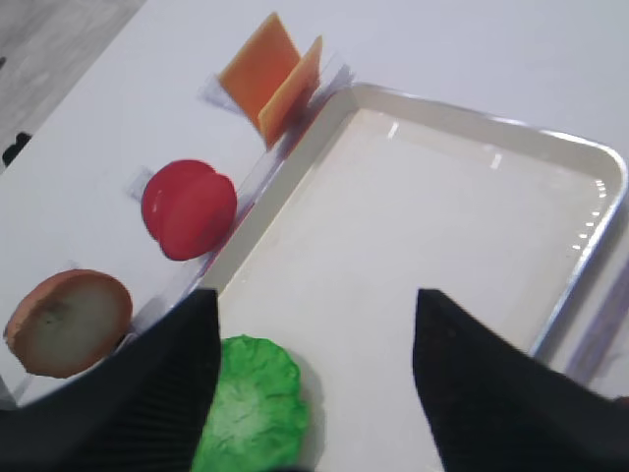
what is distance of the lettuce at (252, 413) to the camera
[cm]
34.4
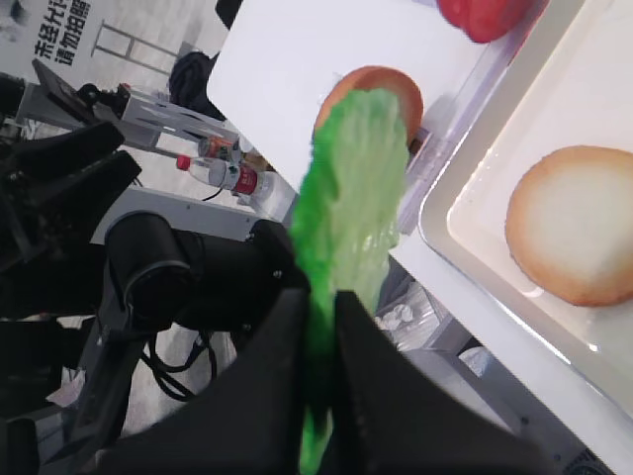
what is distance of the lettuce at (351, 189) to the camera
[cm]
11.6
